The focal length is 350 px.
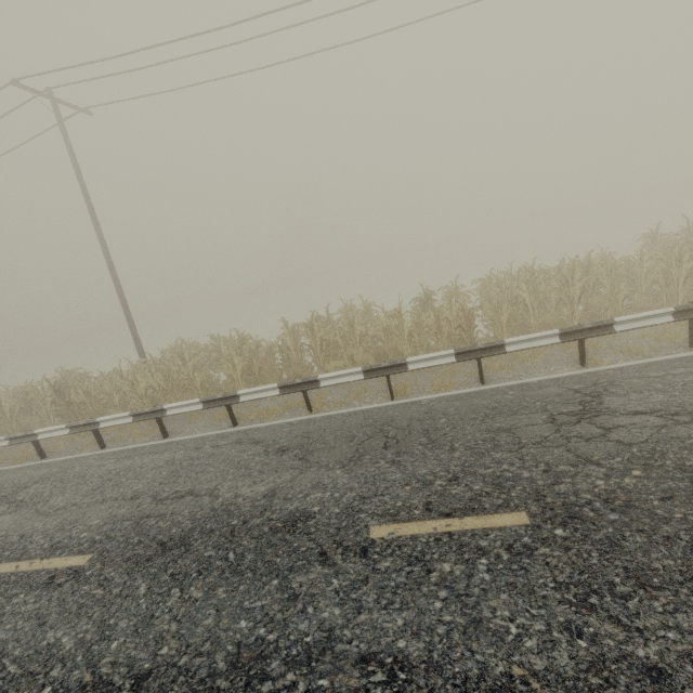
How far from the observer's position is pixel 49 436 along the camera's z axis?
30.3 feet

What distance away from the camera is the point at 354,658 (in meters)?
2.91

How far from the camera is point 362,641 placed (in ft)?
9.92

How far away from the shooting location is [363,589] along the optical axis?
137 inches

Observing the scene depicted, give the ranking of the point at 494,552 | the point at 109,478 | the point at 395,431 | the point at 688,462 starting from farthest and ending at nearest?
the point at 109,478
the point at 395,431
the point at 688,462
the point at 494,552

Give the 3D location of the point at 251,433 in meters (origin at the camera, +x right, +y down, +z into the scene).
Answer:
(-2.12, 1.95, 7.75)

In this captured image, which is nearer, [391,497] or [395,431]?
[391,497]

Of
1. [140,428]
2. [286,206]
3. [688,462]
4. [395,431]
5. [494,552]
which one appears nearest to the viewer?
[494,552]

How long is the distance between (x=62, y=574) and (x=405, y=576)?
15.5ft

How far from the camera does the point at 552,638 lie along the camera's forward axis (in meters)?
2.71

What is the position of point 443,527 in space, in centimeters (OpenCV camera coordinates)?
(110, 206, 393)

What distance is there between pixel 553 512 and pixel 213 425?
26.3 ft

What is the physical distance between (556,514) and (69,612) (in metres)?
5.71

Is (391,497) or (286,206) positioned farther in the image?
(286,206)

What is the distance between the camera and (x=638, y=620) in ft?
8.79

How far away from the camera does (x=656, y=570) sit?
9.78ft

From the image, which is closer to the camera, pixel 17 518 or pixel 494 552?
pixel 494 552

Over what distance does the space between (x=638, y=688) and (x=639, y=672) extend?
100 mm

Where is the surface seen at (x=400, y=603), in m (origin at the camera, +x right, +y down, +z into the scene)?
(0.50, 2.41, 3.25)
